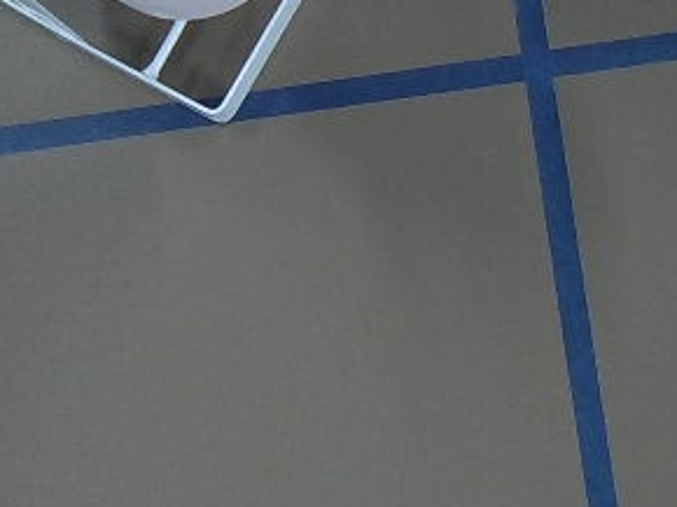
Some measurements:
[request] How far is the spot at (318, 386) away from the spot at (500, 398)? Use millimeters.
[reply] 63 mm.
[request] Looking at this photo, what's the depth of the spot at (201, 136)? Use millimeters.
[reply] 388 mm.
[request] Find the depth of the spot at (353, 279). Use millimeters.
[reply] 377 mm.
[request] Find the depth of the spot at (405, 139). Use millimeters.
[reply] 380 mm.
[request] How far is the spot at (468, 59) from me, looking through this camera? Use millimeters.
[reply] 380 mm.
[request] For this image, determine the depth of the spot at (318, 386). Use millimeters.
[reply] 375 mm.
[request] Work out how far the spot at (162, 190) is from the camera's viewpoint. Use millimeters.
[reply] 388 mm.
